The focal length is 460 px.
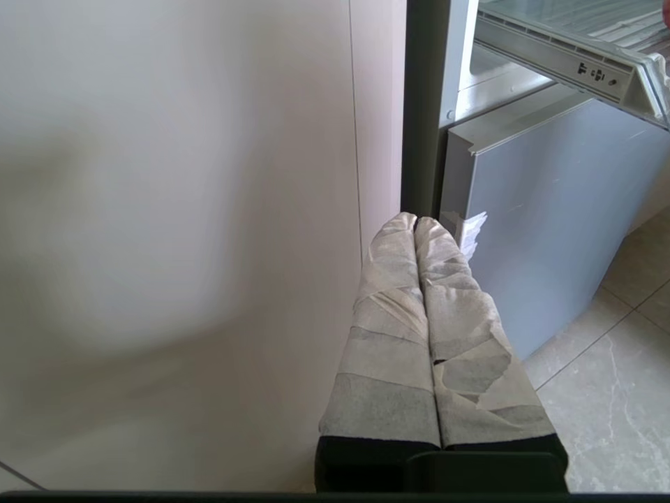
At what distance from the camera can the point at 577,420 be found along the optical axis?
1.027 metres

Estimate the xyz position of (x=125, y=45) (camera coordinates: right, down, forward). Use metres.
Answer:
(-0.141, -0.139, 0.324)

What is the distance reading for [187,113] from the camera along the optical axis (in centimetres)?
37.5

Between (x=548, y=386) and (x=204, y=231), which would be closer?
(x=204, y=231)

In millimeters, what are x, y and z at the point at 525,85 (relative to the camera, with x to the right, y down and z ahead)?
(243, -213, 575)

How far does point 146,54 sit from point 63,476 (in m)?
0.500

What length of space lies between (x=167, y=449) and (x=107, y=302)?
0.300 m

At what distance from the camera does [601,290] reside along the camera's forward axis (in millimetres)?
1253

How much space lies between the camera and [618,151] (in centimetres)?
70.4

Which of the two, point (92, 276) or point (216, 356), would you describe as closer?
point (92, 276)

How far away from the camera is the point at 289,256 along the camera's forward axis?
1.785ft

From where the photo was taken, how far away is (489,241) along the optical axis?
62.7 centimetres

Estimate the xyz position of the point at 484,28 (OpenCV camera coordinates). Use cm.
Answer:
(16.3, -24.5, 49.6)

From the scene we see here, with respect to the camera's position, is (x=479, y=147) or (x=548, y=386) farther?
(x=548, y=386)

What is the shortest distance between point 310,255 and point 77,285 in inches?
9.53

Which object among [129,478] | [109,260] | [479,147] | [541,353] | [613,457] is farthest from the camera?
[541,353]

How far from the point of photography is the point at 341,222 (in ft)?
1.831

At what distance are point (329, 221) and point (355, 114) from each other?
0.427 feet

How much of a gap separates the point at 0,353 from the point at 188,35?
0.316 meters

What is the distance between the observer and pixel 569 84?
44.8cm

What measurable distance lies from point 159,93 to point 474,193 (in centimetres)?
34.5

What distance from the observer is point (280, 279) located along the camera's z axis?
0.561 m

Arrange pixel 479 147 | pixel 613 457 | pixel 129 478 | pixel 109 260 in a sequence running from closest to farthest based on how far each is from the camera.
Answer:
1. pixel 109 260
2. pixel 479 147
3. pixel 129 478
4. pixel 613 457
